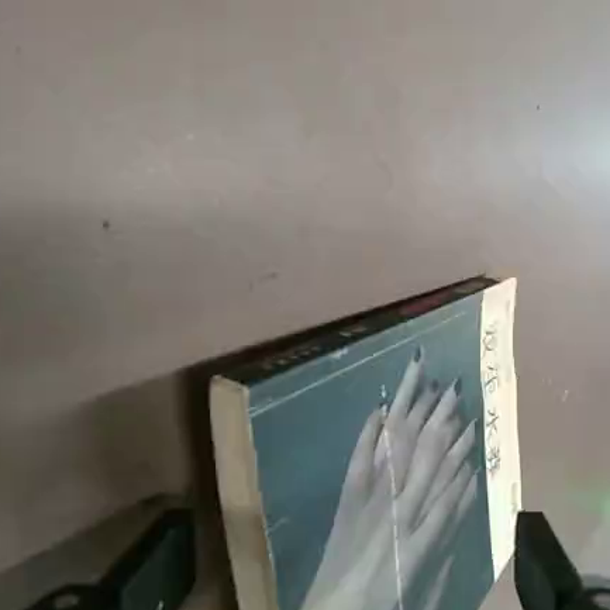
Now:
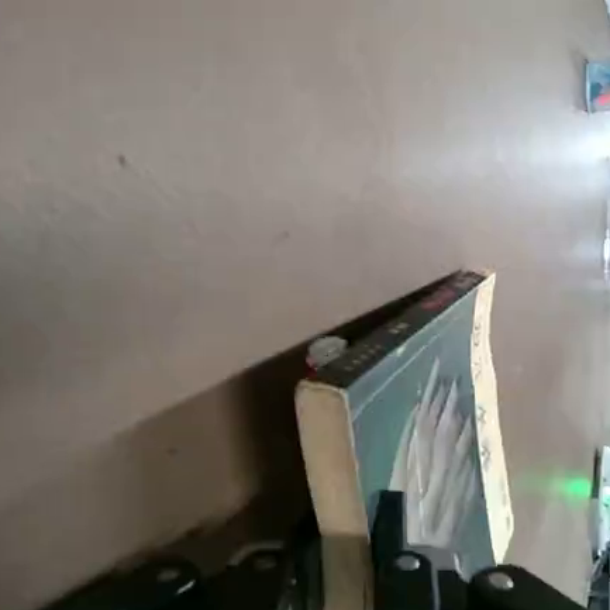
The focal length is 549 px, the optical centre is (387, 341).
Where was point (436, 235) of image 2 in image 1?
[464, 250]
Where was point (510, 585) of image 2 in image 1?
on the gripper
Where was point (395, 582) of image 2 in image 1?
on the gripper
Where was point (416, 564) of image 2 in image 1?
on the gripper
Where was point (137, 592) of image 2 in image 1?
on the gripper
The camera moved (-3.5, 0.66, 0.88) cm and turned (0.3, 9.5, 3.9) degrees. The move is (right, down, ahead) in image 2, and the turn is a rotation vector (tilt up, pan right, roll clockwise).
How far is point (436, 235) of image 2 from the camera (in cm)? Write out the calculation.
Match in image 1: (464, 250)
Lens distortion: small
Without the rotation = (464, 250) rotated by (-0.3, -9.5, -3.9) degrees = (366, 252)
Shift in x = 366 − 436 = -70 px
Pixels from centre = 366 − 387 = -21 px
Depth = (focal length × move right − pixels from centre × move ahead) / shift = (549 × (-3.5) − (-21) × 0.88) / (-70) = (-1921.5 − (-18.48)) / (-70) = -1903.02 / (-70) = 27.2 cm
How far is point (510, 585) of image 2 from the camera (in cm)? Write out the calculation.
Match in image 1: it moves with the camera, so can't triangulate
Estimated depth ≈ 10.0 cm
